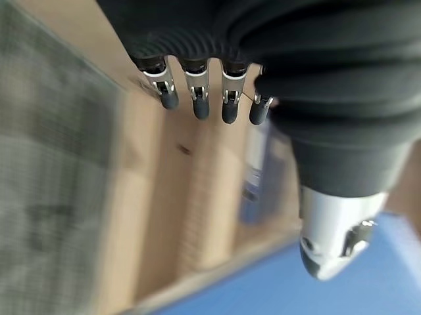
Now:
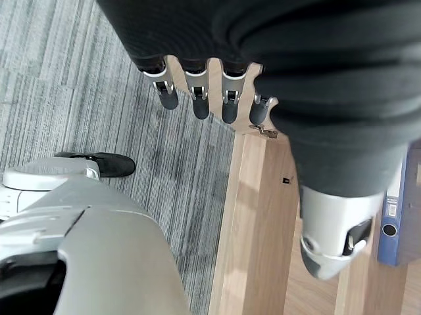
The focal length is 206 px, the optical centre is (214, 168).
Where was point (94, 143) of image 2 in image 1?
out of view
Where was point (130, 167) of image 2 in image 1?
out of view
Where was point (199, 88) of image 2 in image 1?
on the gripper
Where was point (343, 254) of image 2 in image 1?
on the gripper
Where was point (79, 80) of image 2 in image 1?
out of view
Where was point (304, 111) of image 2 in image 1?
on the gripper
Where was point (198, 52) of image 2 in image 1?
on the gripper
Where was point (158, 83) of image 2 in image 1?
on the gripper
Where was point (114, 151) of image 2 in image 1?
out of view
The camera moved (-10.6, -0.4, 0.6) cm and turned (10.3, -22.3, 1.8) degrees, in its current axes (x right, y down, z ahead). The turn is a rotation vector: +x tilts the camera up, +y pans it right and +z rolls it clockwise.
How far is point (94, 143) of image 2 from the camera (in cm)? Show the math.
Same point in image 1: out of view, so can't triangulate
Estimated depth ≈ 54.9 cm
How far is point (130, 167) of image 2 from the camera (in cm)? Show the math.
Same point in image 1: out of view, so can't triangulate
Estimated depth ≈ 59.2 cm
